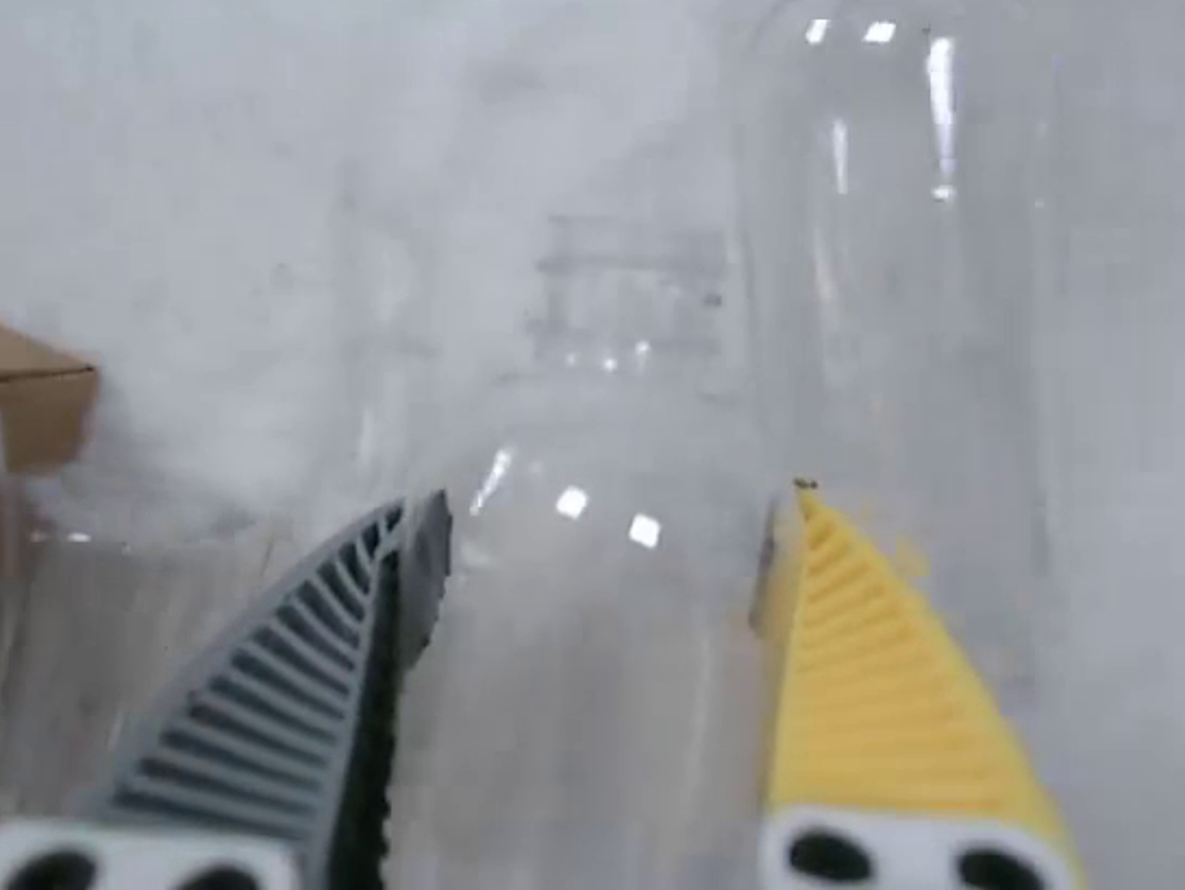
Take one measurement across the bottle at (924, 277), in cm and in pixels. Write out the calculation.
Physical size ≈ 4.6 cm
Endpoints: (750, 279), (1033, 276)
Size in the image = √((1033 - 750)² + (279 - 276)²) = 283 px
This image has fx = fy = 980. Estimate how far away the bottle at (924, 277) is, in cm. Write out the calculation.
Distance = focal length · physical size / size in the image = 980 · 4.6 / 283 = 15.9 cm
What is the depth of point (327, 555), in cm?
11.5
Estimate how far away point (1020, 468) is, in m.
0.164
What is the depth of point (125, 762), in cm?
8.3
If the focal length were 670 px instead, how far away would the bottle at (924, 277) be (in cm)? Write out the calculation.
Distance = focal length · physical size / size in the image = 670 · 4.6 / 283 = 10.9 cm
